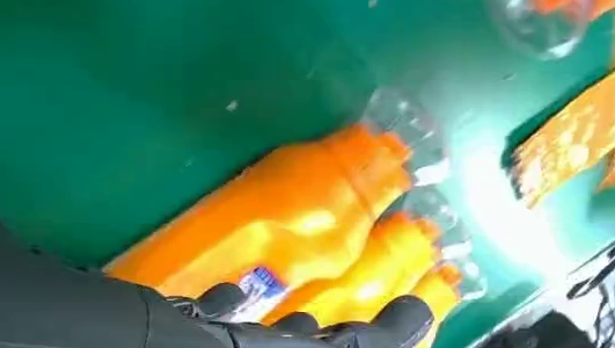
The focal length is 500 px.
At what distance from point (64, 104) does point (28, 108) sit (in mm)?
14

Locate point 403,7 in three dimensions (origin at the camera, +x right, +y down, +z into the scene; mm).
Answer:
(52, -91, 277)

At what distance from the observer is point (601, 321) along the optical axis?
1.14m

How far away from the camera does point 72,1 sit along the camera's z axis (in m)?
0.20

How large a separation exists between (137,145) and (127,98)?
1.12 inches

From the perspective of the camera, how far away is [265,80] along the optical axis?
0.27 metres

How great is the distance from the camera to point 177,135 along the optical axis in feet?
0.85

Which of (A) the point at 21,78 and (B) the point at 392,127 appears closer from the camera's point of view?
(A) the point at 21,78

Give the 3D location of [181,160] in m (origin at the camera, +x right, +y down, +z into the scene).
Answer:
(-0.068, -0.007, 0.272)

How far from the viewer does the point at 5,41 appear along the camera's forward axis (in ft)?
0.63

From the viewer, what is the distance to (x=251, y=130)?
28.2 centimetres

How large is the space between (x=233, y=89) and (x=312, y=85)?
4.8 centimetres

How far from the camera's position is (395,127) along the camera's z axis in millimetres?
302

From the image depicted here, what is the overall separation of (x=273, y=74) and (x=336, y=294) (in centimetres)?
15.9

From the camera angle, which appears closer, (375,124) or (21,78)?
(21,78)

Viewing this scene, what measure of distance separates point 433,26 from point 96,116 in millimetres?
193

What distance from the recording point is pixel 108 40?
211 millimetres

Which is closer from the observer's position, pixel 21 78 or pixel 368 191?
pixel 21 78

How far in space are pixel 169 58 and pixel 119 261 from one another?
12.3 centimetres

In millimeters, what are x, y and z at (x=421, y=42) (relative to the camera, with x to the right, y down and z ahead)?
(67, -78, 301)

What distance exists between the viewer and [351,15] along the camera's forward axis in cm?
26.4
